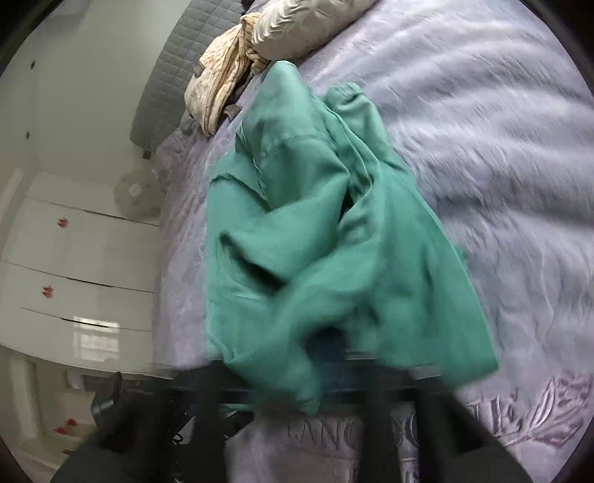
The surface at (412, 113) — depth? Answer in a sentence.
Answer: In camera coordinates, the surface at (412, 113) has a depth of 13.5 centimeters.
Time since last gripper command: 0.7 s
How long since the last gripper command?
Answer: 0.7 s
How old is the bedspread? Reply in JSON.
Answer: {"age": null, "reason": "can't tell from the photo"}
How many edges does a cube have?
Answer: A cube has 12 edges.
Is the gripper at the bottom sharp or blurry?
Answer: Blurry
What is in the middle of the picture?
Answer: A crumpled green cloth
